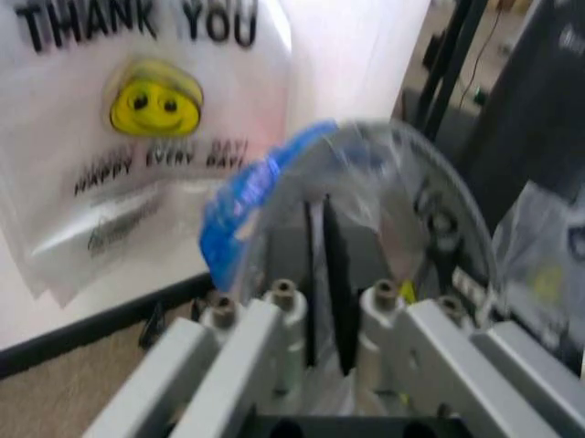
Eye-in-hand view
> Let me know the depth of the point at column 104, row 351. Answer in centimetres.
Along the camera's viewing axis, the point at column 104, row 351 is 54.0 centimeters out.
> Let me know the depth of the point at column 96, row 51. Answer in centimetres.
Along the camera's viewing axis, the point at column 96, row 51 is 29.6 centimeters out.
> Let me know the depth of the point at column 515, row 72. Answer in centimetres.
Along the camera's viewing axis, the point at column 515, row 72 is 55.6 centimeters out.
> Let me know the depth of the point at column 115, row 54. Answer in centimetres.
Along the camera's viewing axis, the point at column 115, row 54 is 31.4 centimeters out.
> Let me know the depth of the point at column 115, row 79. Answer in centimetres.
Along the camera's viewing axis, the point at column 115, row 79 is 32.5 centimeters out.
